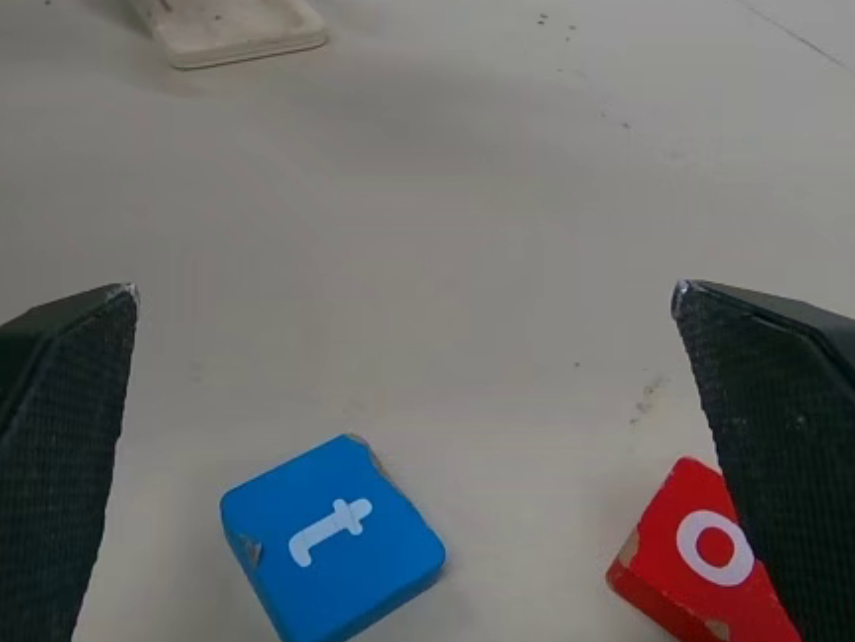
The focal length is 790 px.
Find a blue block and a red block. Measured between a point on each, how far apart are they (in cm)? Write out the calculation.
Blue block: pixel (331, 545), depth: about 14.2 cm
Red block: pixel (687, 569), depth: about 14.0 cm
Difference across the image: about 6.4 cm
Depth difference = 14.2 - 14.0 = 0.2 cm
Distance = sqrt(difference across the image^2 + depth difference^2) = sqrt(6.4^2 + 0.2^2) = 6.4 cm
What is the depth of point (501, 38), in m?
0.310
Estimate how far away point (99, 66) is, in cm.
27.4
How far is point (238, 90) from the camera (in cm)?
26.8
